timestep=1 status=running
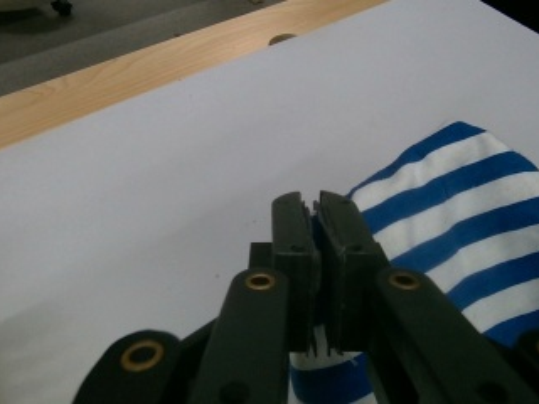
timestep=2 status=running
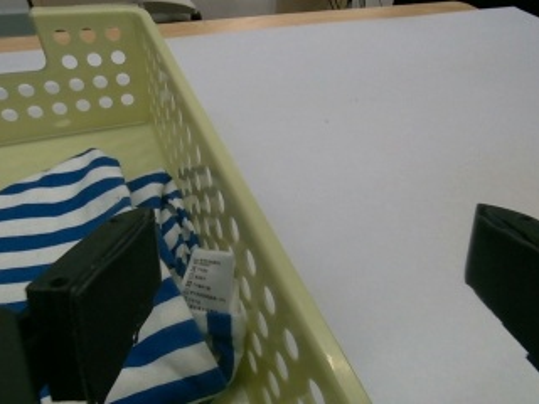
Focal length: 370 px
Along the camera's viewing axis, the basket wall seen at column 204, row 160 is 0.152 m out.
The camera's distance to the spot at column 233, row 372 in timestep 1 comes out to 0.051 m.
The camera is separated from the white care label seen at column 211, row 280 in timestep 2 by 0.143 m.
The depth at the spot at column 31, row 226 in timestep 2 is 0.178 m.
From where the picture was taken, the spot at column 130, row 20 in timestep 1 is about 1.451 m away.
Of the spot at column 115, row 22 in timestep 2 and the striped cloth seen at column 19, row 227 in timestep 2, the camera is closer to the striped cloth seen at column 19, row 227 in timestep 2.
